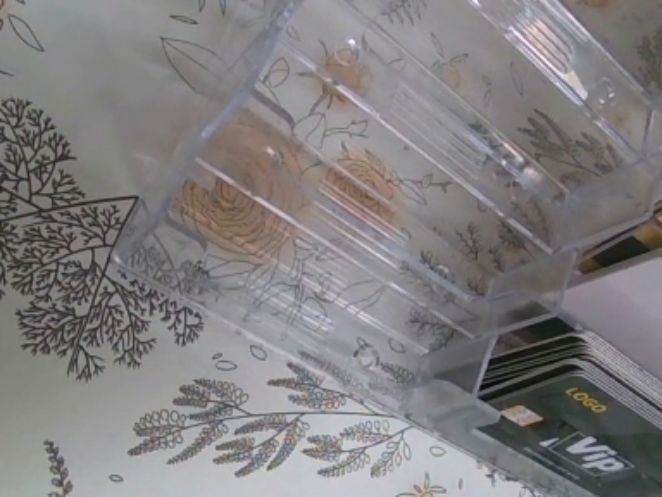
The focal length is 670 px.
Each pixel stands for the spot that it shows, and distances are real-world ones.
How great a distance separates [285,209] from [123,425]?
0.075 meters

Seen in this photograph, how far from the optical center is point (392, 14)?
0.236 meters

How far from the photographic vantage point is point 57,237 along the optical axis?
0.534 ft

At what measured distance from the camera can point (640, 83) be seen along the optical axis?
12.24 inches

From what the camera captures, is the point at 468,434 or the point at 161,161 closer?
the point at 161,161

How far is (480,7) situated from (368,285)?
4.86 inches

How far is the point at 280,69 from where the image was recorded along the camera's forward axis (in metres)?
0.206

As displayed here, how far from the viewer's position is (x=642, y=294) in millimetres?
175

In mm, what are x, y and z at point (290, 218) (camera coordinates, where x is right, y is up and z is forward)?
(-12, 9, 199)

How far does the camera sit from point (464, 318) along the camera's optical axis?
0.749 ft

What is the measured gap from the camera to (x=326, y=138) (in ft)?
0.693

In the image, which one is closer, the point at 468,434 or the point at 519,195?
the point at 468,434

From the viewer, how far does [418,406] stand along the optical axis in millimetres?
211

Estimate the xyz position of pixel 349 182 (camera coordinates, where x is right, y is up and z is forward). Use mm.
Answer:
(6, 20, 213)

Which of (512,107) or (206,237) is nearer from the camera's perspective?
(206,237)

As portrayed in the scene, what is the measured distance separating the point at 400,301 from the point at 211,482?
82mm

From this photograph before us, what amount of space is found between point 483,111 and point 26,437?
0.187m
